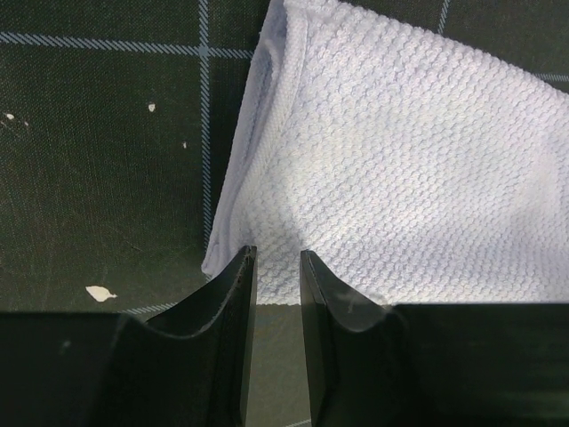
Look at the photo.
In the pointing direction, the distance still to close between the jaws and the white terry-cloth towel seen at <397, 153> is 4.1 cm.
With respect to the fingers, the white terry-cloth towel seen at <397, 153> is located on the right.
